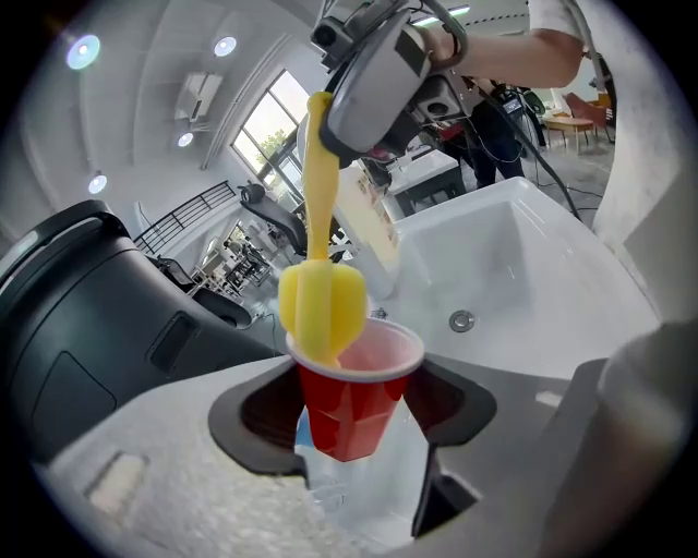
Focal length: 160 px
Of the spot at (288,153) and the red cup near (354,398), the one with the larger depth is the spot at (288,153).
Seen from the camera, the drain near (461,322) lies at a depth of 0.34m.
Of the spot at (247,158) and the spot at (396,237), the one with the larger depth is the spot at (247,158).
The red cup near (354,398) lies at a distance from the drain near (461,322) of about 0.38m.
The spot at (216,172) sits 4.24m from the camera.
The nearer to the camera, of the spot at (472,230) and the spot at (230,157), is the spot at (472,230).
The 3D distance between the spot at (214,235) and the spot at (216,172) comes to 2.30m.
